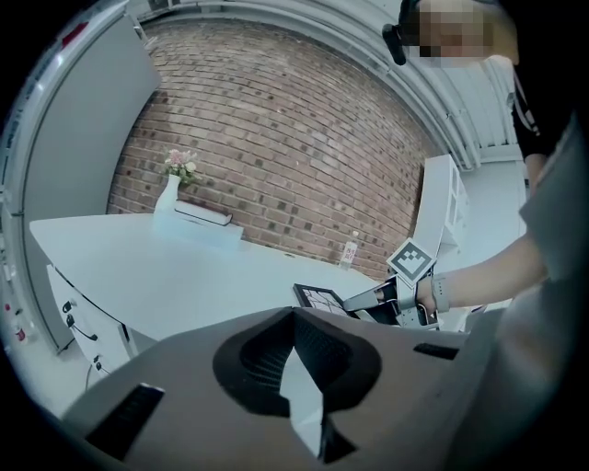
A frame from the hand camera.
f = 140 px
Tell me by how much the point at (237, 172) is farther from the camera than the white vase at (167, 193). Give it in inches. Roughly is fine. 7 in.
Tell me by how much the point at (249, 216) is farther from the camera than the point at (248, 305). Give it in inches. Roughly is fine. 18 in.
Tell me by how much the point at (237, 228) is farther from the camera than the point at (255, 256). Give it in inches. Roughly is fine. 3 in.
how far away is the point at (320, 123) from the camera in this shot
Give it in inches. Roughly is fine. 28 in.
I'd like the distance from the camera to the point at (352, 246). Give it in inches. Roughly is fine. 29 in.
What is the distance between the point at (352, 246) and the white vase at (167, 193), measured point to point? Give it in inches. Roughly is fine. 37 in.
